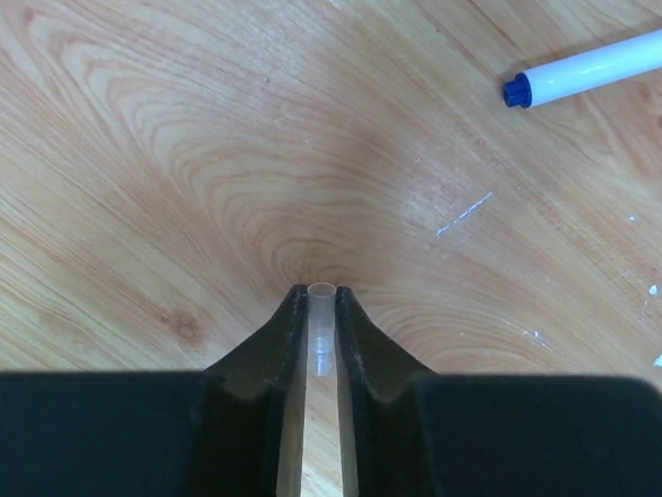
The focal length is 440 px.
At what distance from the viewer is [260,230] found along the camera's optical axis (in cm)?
14.4

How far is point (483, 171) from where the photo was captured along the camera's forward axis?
134mm

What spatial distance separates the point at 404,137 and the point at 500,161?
30mm

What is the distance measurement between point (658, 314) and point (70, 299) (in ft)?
0.68

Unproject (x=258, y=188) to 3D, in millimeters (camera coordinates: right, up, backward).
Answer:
(-23, 19, -138)

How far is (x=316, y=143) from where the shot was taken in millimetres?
132

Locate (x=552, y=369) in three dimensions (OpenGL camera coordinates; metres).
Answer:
(0.081, -0.044, -0.161)

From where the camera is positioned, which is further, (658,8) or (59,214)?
(59,214)

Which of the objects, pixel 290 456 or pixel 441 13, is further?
pixel 441 13

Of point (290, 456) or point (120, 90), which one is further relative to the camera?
point (120, 90)

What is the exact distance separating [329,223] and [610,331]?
106mm

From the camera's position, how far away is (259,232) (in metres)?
0.14

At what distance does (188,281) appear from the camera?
0.15 meters

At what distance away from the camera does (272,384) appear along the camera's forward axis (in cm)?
7.2

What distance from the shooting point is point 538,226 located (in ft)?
0.46

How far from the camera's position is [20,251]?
0.15m

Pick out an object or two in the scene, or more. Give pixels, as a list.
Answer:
- small clear pen cap [321, 309]

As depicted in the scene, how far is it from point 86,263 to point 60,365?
4.8 cm
